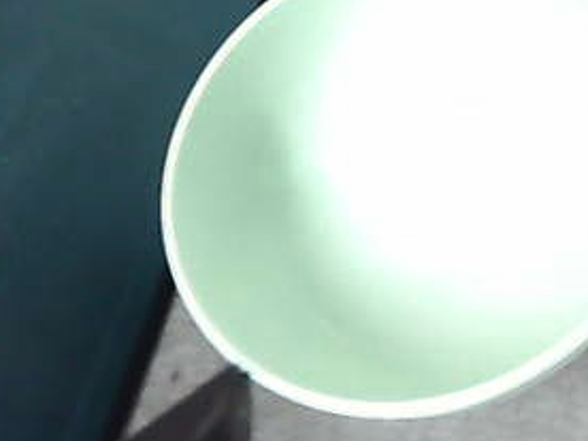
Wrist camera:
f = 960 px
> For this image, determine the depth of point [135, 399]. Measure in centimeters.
31.0 cm.
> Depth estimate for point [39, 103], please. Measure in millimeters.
368 mm.
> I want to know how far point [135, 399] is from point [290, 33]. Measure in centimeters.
12.2 cm.
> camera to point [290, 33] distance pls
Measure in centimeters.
28.5 cm.
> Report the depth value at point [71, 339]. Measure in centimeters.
32.2 cm.
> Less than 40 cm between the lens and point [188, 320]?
Yes.
